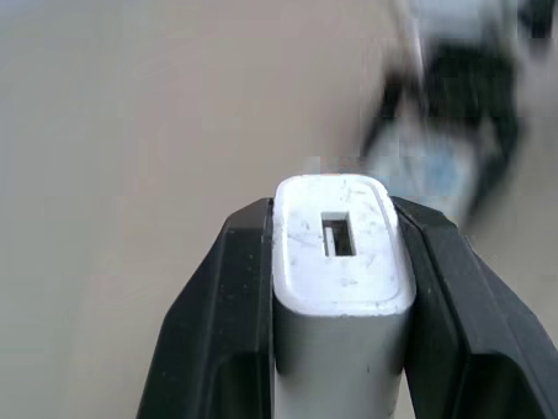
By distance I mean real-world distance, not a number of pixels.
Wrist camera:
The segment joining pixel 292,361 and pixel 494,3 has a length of 27.1 centimeters.
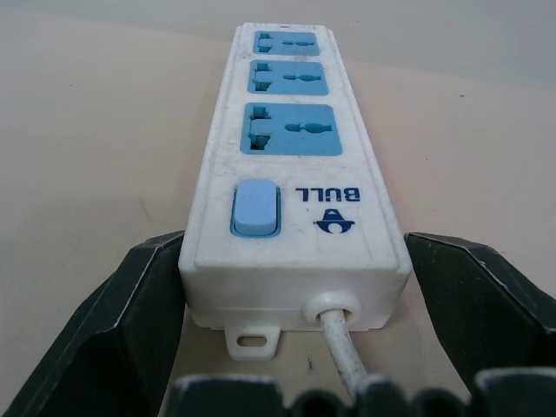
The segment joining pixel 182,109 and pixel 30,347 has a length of 12.0 centimeters.
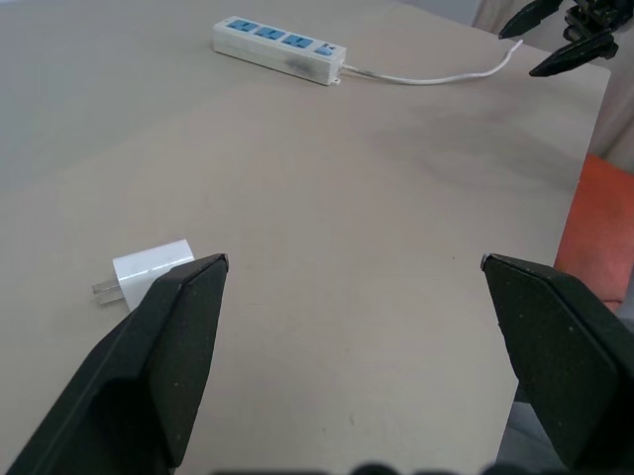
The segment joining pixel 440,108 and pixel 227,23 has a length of 29.2 centimeters.
